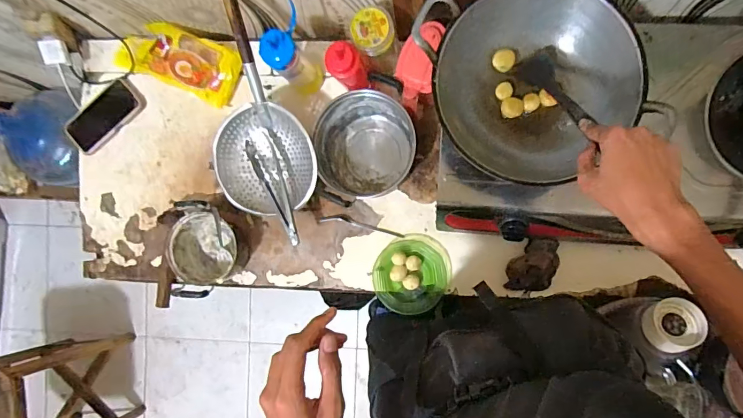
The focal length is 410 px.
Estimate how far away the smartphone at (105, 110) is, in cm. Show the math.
Edge pixels: (73, 143), (136, 88)
Actual span parallel to the image plane: about 17.9 cm
Span in the image = sqrt((136 - 73)^2 + (143 - 88)^2) = 84 px
Depth = focal length * actual span / span in the image = 410 * 17.9 / 84 = 87.4 cm
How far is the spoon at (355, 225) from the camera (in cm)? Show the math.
Edge pixels: (317, 218), (403, 234)
Actual span parallel to the image plane: about 18.5 cm
Span in the image = sqrt((403 - 317)^2 + (234 - 218)^2) = 87 px
Depth = focal length * actual span / span in the image = 410 * 18.5 / 87 = 87.2 cm
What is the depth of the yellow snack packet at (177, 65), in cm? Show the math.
Edge pixels: (123, 39), (237, 84)
Actual span parallel to the image plane: about 25.7 cm
Span in the image = sqrt((237 - 123)^2 + (84 - 39)^2) = 123 px
Depth = focal length * actual span / span in the image = 410 * 25.7 / 123 = 85.7 cm
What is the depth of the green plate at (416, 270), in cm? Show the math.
Edge pixels: (411, 234), (411, 316)
Actual span parallel to the image plane: about 16.8 cm
Span in the image = 316 - 234 = 82 px
Depth = focal length * actual span / span in the image = 410 * 16.8 / 82 = 84.0 cm
